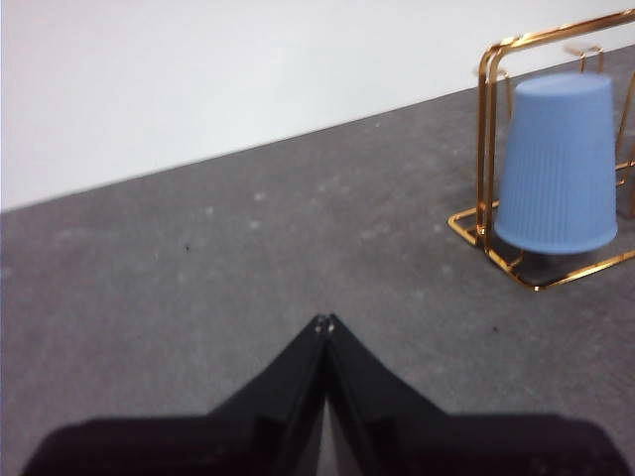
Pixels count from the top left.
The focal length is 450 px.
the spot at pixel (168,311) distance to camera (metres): 0.404
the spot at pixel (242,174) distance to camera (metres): 0.643
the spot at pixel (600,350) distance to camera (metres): 0.293
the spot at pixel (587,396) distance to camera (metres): 0.267
